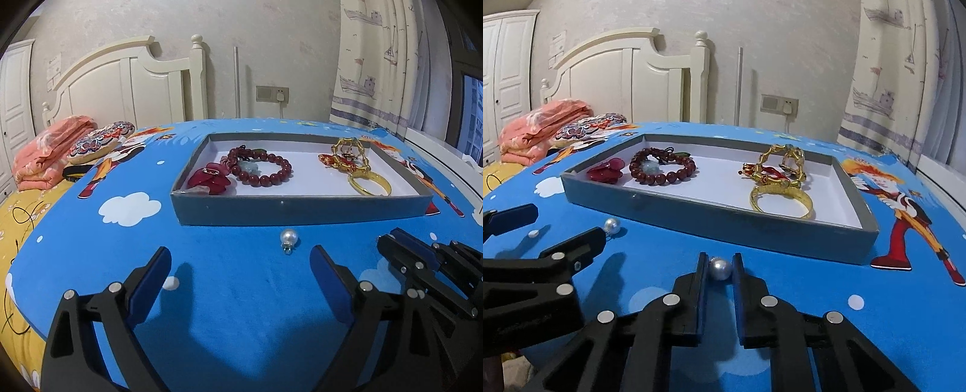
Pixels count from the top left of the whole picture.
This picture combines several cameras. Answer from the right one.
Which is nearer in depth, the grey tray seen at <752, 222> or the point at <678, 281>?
The point at <678, 281>
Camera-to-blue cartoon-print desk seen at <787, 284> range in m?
Approximately 0.120 meters
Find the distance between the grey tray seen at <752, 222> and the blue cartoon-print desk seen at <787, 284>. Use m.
Approximately 0.046 meters
